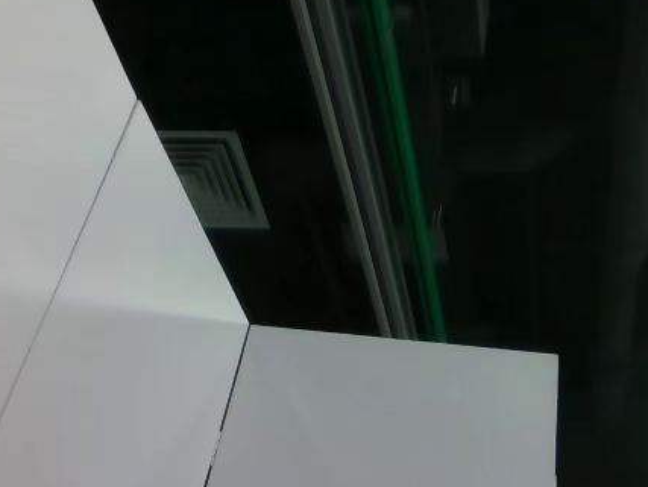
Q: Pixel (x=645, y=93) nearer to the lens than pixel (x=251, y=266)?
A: yep
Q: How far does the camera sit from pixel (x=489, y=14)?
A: approximately 2.73 m
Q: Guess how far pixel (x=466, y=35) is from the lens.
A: approximately 2.81 m
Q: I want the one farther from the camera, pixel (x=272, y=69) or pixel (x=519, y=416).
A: pixel (x=272, y=69)
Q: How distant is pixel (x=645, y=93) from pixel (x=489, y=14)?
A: approximately 0.55 m
